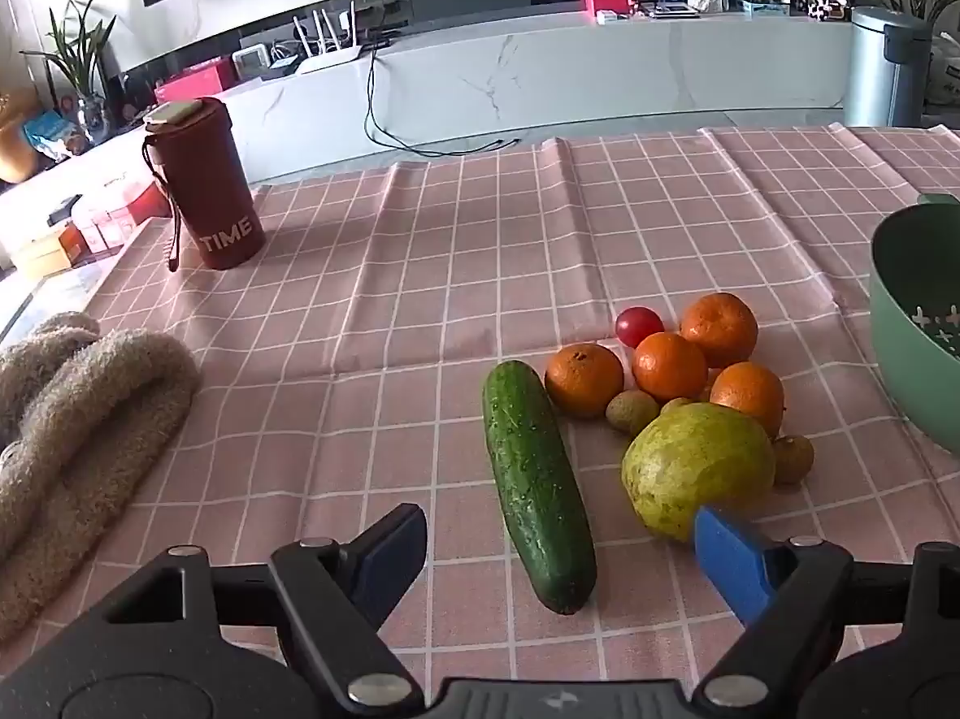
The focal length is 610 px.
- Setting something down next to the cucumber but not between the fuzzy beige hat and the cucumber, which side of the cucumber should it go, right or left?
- right
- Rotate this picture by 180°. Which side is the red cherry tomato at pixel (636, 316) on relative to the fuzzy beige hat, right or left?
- left
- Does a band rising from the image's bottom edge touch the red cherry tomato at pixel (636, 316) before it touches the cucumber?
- no
